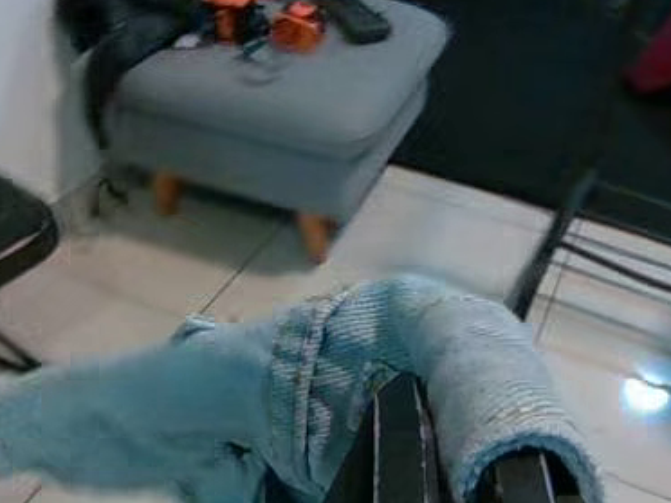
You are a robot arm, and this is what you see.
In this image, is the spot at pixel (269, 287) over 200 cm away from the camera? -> No.
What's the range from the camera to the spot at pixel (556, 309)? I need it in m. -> 1.253 m.
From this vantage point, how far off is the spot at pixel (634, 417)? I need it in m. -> 1.079 m.
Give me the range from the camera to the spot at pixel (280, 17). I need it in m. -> 1.184 m.
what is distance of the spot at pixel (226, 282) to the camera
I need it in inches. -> 50.2 in.
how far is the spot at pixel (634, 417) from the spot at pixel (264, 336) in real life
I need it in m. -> 1.079 m.
